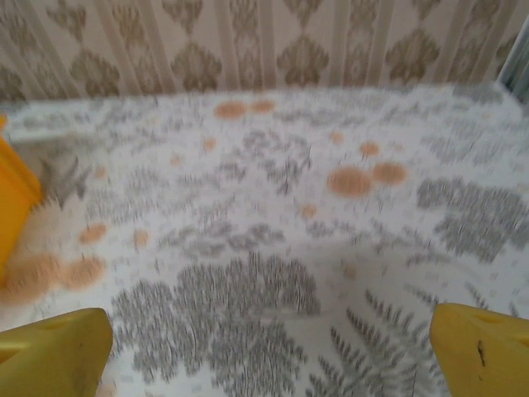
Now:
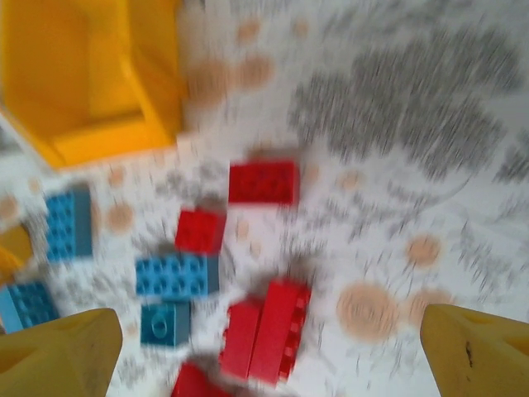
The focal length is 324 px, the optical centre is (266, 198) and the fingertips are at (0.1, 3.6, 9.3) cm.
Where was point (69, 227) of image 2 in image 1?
out of view
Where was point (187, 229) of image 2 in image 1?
out of view
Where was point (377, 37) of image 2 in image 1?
[204, 253]
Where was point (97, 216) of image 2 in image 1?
out of view
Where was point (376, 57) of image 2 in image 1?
[202, 269]
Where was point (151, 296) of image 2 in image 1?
out of view
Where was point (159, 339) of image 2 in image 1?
out of view
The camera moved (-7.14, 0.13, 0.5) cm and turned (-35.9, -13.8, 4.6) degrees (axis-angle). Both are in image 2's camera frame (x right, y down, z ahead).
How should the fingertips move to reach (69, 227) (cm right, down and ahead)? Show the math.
In image 1: out of view, so can't triangulate
Estimated depth ≈ 28.2 cm
Right of the camera ≈ -17.5 cm
Down from the camera ≈ 2.6 cm
Offset = (right, down, depth) - fingertips = (-17.5, 2.6, 28.2) - (0.1, 3.6, 9.3) = (-17.6, -1.0, 18.9) cm
Between the fingers? no
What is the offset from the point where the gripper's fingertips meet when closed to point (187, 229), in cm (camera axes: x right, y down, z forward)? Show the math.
In image 1: out of view, so can't triangulate
Estimated depth ≈ 24.5 cm
Right of the camera = (x - centre x) · depth / focal length = (187 - 266) · 24.5 / 324 = -6.0 cm
Down from the camera = (y - centre y) · depth / focal length = (229 - 198) · 24.5 / 324 = 2.3 cm
Offset = (right, down, depth) - fingertips = (-6.0, 2.3, 24.5) - (0.1, 3.6, 9.3) = (-6.1, -1.3, 15.2) cm
Between the fingers? no
